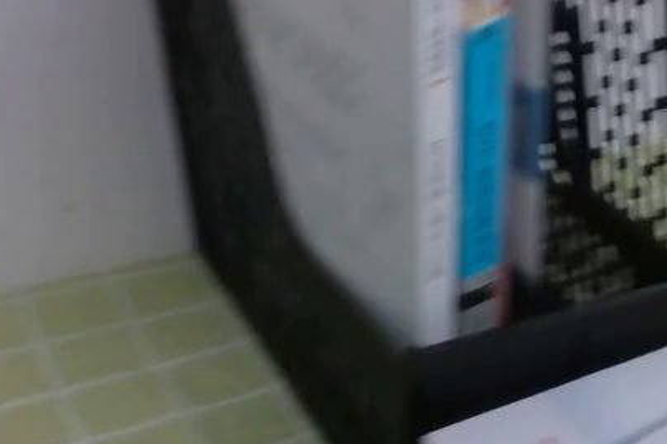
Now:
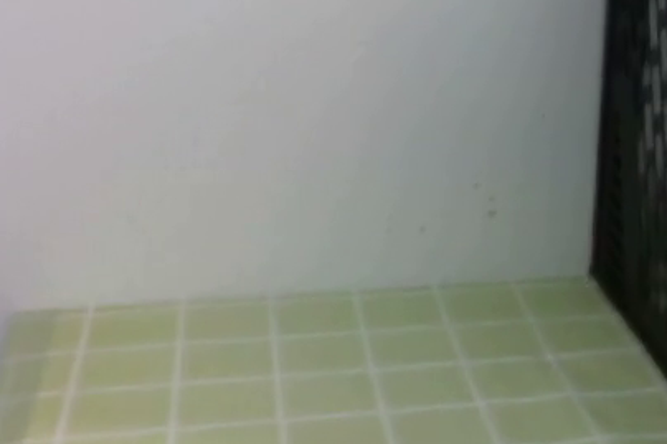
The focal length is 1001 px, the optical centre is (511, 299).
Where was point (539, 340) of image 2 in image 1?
[143, 348]
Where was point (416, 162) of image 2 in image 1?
out of view
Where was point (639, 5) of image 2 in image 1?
out of view
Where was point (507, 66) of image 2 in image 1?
[50, 54]
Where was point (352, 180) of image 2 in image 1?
out of view
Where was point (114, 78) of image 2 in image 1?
out of view
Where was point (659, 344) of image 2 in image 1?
[269, 337]
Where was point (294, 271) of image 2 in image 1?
out of view
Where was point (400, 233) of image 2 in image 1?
out of view
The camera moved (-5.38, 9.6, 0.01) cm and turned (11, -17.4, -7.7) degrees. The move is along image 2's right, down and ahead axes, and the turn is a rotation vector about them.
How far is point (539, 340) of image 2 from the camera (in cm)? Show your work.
Match in image 1: (143, 348)
Lens distortion: small
Without the rotation = (143, 348) rotated by (-11, 17.4, 7.7) degrees = (442, 508)
Parallax in y = 508 − 340 = 168 px
Pixels from centre = 508 − 299 = 209 px
Depth = (focal length × move down − pixels from centre × move ahead) ÷ parallax = (1001 × 9.6 − 209 × 0.01) ÷ 168 = (9609.6 − 2.09) ÷ 168 = 9607.51 ÷ 168 = 57.2 cm
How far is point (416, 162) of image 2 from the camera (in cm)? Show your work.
Match in image 1: out of view, so can't triangulate
Depth ≈ 60.0 cm
